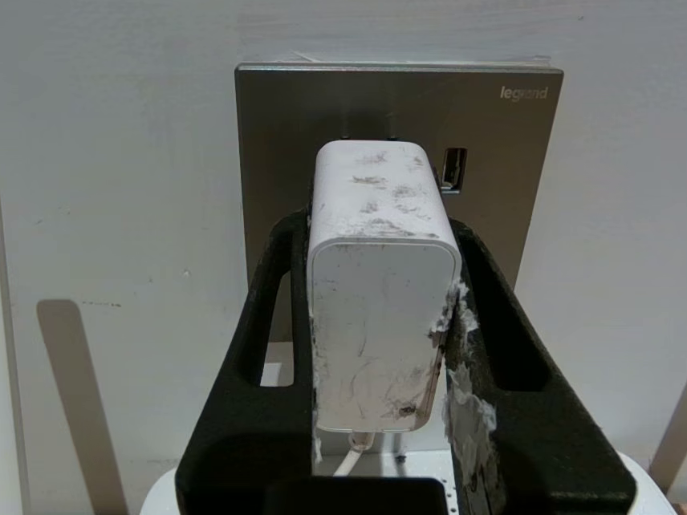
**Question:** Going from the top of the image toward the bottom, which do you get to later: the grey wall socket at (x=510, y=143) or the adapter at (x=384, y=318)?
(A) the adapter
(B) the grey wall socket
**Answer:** (A)

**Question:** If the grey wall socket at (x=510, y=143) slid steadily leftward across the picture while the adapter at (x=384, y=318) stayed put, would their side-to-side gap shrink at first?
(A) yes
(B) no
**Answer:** (A)

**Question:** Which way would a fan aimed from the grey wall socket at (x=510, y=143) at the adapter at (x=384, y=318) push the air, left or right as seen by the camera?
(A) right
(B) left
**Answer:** (B)

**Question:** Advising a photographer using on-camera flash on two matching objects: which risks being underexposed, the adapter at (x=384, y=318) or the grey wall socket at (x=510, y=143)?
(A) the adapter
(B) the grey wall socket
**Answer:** (B)

